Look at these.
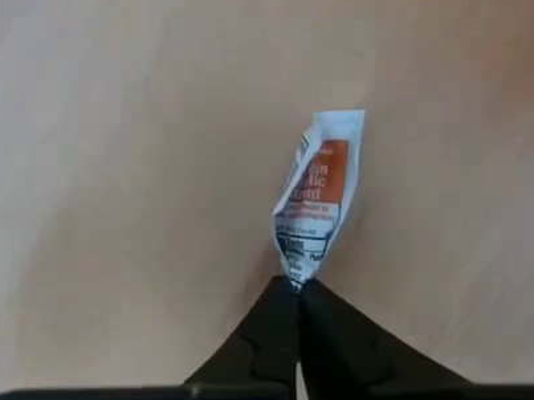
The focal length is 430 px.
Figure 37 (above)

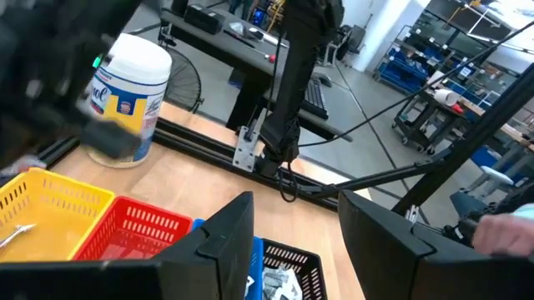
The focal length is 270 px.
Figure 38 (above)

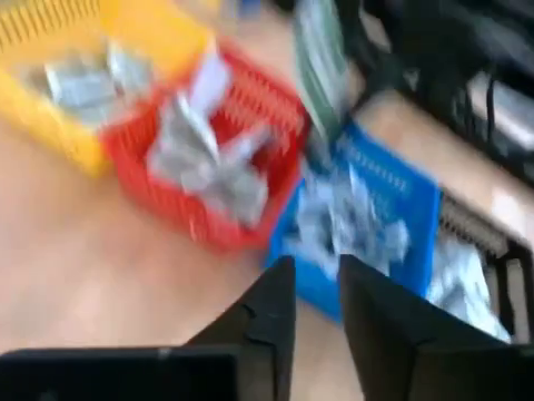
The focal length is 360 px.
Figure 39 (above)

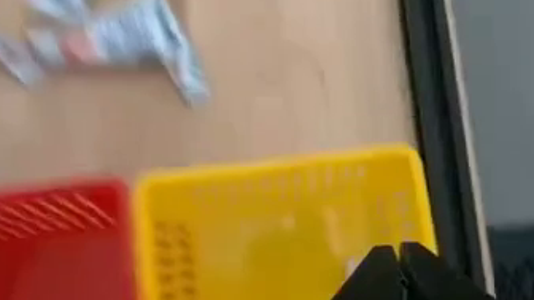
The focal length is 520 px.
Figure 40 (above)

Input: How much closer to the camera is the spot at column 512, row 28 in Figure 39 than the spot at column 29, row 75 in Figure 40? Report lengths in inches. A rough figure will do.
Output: 5 inches.
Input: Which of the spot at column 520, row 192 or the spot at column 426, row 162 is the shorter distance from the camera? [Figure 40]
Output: The spot at column 426, row 162.
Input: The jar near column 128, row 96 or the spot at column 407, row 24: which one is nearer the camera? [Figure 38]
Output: The jar near column 128, row 96.
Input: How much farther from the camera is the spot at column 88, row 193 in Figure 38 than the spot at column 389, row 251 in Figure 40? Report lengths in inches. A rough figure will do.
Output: 11 inches.
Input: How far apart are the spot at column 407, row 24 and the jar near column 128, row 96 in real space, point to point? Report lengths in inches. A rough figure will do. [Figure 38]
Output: Approx. 227 inches.
